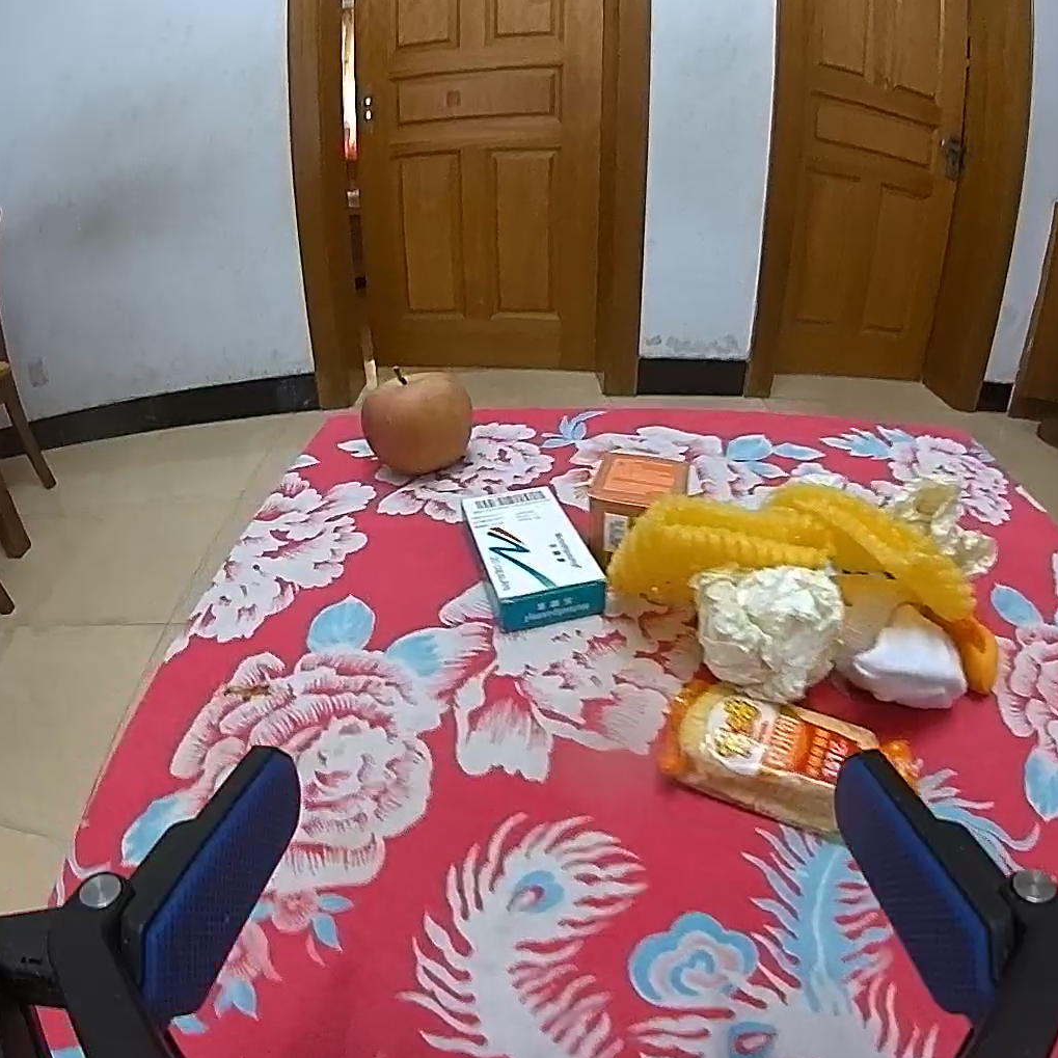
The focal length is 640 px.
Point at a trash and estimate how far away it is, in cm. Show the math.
Location: (772, 609)
Edges: (768, 567), (776, 703)
Apparent size = sqrt((776 - 768)^2 + (703 - 567)^2) = 136 px
Actual size: about 4.9 cm
Distance = focal length * actual size / apparent size = 640 * 4.9 / 136 = 23.1 cm
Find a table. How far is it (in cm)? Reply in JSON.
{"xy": [539, 921], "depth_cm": 17.6}
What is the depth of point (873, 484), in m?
0.40
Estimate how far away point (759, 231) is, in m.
1.64
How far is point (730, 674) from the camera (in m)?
0.22
